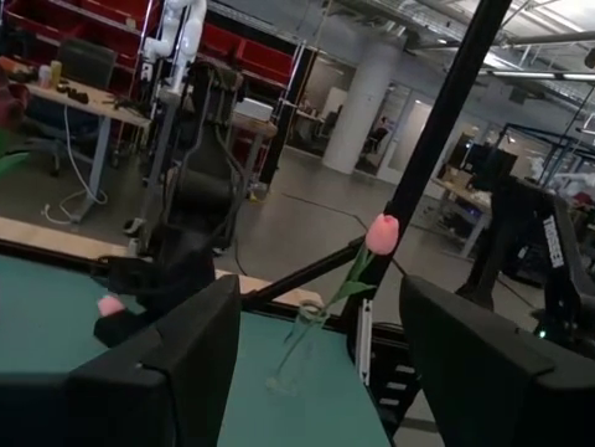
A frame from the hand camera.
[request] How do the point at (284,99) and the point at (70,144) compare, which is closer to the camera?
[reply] point at (70,144)
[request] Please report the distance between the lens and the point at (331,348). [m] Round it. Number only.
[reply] 0.8
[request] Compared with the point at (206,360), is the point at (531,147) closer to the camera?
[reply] No
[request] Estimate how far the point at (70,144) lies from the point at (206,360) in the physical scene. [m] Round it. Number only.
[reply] 3.7
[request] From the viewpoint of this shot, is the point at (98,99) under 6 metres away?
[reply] Yes
